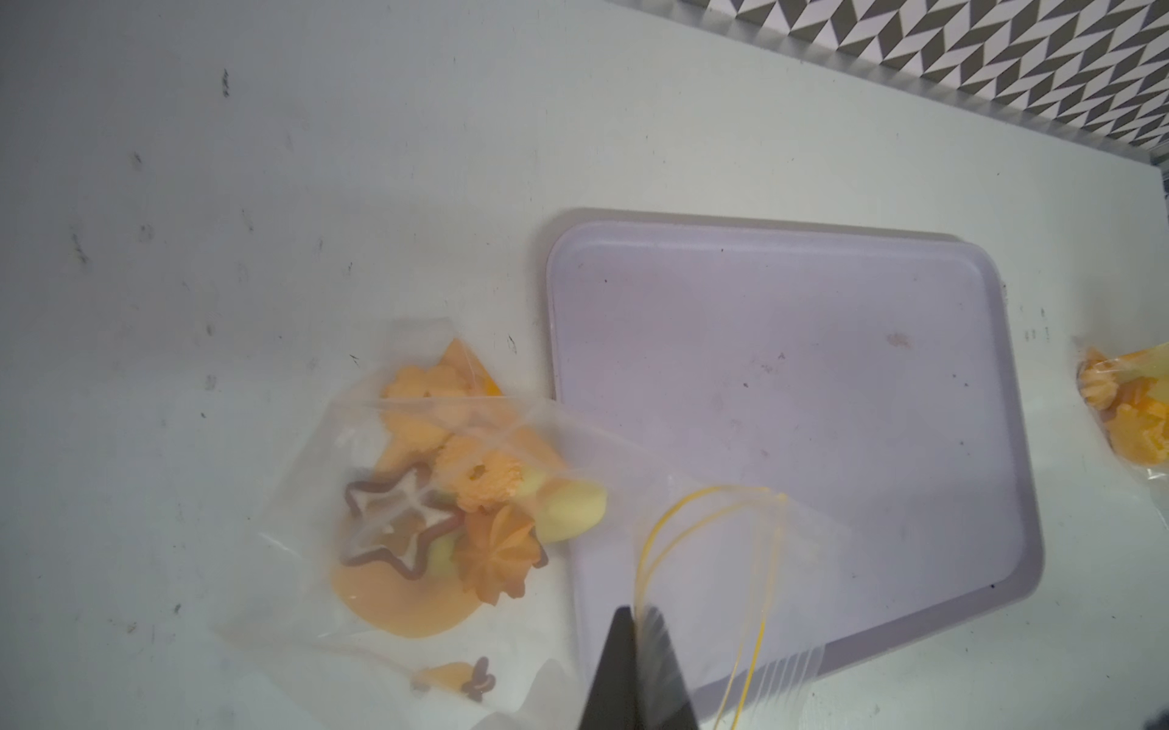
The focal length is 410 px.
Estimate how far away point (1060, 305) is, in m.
0.411
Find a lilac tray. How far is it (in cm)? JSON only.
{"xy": [805, 361], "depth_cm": 29.9}
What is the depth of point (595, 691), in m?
0.068
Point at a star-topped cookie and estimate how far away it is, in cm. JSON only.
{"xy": [399, 518], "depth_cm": 19.5}
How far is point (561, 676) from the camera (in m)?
0.218
